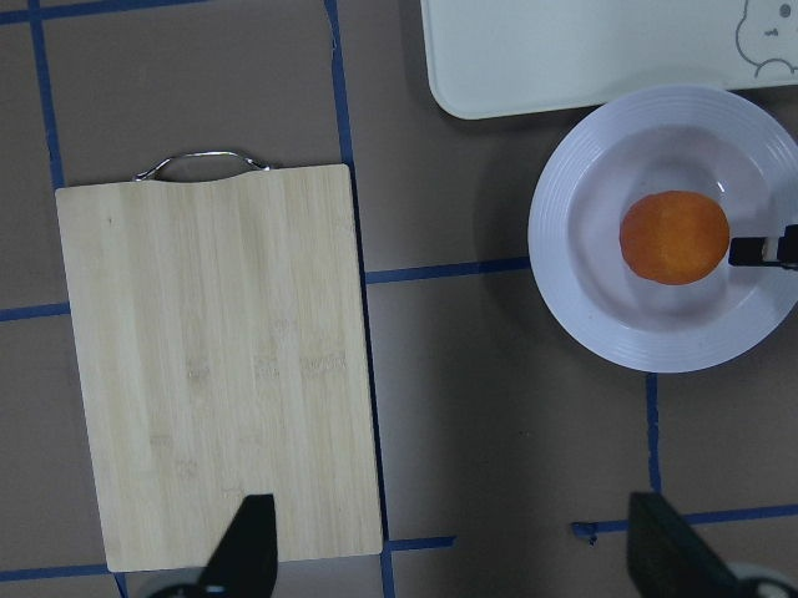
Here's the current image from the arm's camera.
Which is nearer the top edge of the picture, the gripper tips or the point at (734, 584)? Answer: The gripper tips are nearer the top of the picture than the point at (734, 584).
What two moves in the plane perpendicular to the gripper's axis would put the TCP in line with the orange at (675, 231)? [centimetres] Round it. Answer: Aligning the claw with the orange at (675, 231) in the gripper frame takes 18 centimetres right and 8 centimetres up.
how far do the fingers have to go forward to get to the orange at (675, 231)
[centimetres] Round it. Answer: The axial distance from the jaws to the orange at (675, 231) is 26 centimetres.
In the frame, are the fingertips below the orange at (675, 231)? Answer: Yes.
